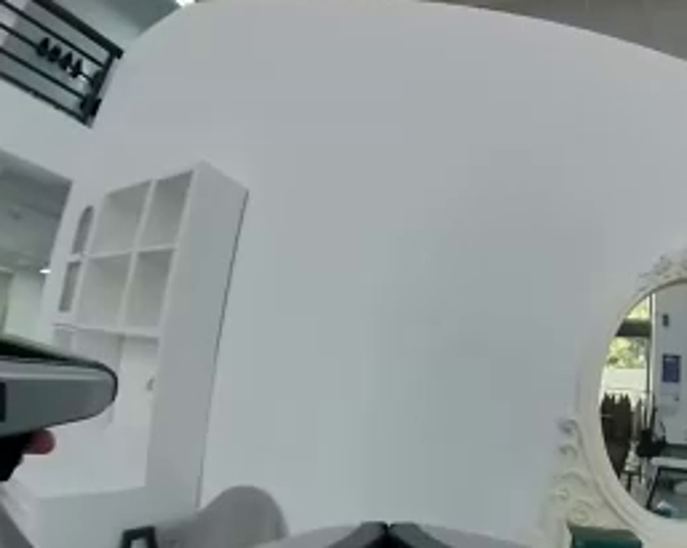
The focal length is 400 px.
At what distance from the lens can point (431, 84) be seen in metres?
1.335

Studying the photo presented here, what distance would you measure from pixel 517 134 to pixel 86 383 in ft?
4.033

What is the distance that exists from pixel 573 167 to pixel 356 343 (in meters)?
0.807

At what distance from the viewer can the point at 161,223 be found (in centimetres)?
150.8

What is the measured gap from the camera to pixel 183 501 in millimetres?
1269

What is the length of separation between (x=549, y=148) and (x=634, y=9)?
4.609m

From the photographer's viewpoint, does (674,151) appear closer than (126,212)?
Yes

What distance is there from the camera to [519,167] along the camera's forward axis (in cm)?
108.8

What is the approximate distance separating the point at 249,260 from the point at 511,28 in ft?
4.131

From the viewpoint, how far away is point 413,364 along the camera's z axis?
1082 mm

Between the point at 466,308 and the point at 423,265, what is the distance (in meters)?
0.183

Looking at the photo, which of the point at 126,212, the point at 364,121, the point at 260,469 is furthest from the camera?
the point at 126,212

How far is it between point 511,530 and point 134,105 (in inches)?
117.26

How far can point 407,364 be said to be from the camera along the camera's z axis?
108.9 cm

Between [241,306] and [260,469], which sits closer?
[260,469]

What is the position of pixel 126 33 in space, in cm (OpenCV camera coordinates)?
(-211.8, -234.5, 350.7)

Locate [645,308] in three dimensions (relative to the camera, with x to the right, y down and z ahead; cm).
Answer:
(73.6, 7.0, 82.5)

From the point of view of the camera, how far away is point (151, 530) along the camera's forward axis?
1111 millimetres

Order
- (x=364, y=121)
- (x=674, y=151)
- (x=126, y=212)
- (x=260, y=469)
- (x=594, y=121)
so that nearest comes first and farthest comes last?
(x=674, y=151), (x=594, y=121), (x=260, y=469), (x=364, y=121), (x=126, y=212)

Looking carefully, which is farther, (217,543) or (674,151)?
(217,543)

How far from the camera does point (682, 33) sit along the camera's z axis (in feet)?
10.913

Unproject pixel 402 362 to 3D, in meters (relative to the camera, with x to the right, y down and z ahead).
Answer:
(0.162, 0.247, 1.099)

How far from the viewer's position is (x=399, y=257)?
3.921 feet
